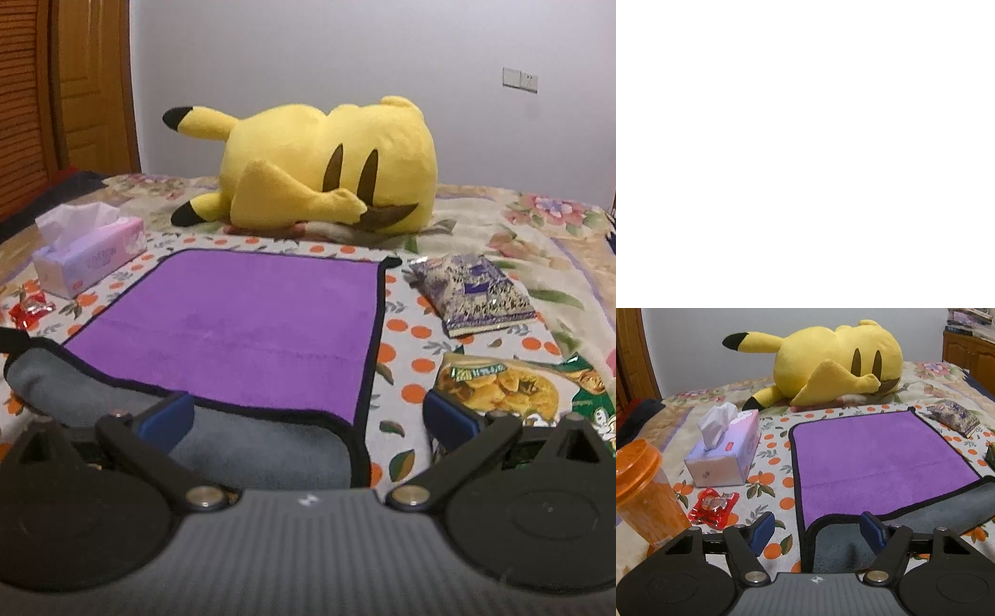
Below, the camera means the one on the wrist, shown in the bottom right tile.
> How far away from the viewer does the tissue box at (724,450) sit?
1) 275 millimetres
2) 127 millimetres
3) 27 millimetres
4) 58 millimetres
1)
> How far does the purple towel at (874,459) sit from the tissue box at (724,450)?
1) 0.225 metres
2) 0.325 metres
1)
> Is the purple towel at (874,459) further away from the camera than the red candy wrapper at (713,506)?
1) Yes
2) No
1)
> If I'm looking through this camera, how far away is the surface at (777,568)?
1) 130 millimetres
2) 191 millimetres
2)
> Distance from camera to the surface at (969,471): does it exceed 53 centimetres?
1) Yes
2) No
2)
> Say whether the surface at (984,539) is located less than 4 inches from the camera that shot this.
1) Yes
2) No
2)
